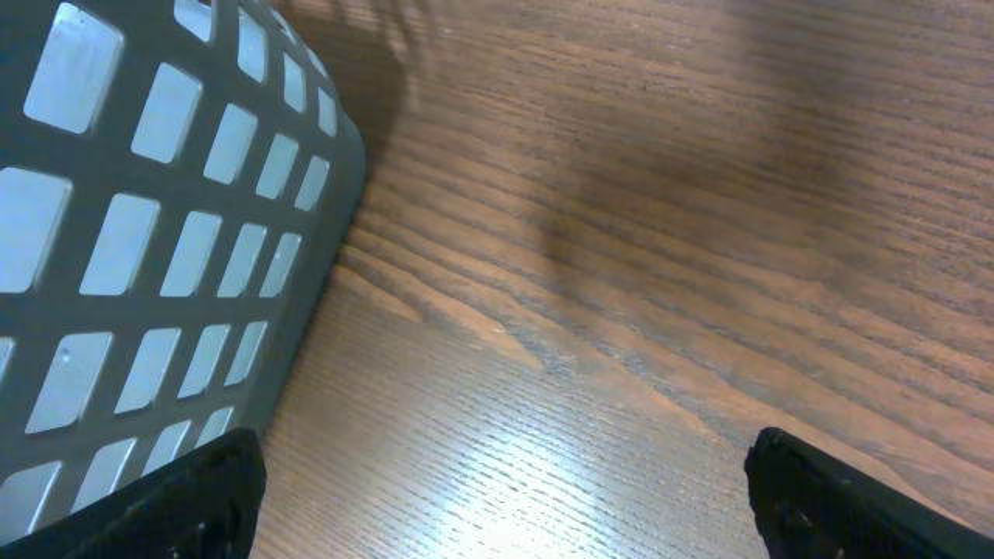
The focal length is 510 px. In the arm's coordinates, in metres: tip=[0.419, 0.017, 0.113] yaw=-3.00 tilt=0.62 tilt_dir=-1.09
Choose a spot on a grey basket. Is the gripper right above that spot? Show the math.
Grey basket: at (180, 145)
Spot straight below the gripper: (561, 396)
Gap right in the picture ≈ -0.079 m
Gap up in the picture ≈ 0.069 m
Picture right, in the arm's axes = (cos(yaw), sin(yaw)) = (cos(-3.00), sin(-3.00)) = (-0.990, -0.141)
Picture up, in the arm's axes = (-sin(yaw), cos(yaw)) = (0.141, -0.990)
Move = gap right · picture right + gap up · picture up = -0.079 · (-0.990, -0.141) + 0.069 · (0.141, -0.990) = (0.088, -0.057) m
Goal = tip + move = (0.419, 0.017) + (0.088, -0.057) = (0.507, -0.040) m
Distance to move = √(0.088² + (-0.057)²) = 0.105 m
Lined up (within 0.02 m)? 0.105 ≥ 0.02, so no
